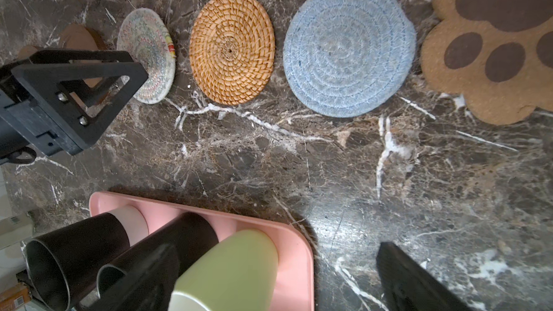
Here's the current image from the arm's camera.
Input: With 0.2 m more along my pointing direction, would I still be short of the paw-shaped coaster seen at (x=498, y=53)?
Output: No
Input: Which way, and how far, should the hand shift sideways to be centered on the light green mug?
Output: 0.040 m left
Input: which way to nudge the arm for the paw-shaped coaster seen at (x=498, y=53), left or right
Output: Right
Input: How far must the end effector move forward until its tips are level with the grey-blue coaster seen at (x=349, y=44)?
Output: 0.129 m
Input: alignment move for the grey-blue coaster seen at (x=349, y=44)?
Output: 0.063 m right and 0.072 m up
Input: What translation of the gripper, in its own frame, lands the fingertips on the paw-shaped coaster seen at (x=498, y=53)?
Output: 0.155 m right, 0.070 m up and 0.090 m forward
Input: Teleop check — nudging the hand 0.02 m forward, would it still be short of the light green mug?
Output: Yes
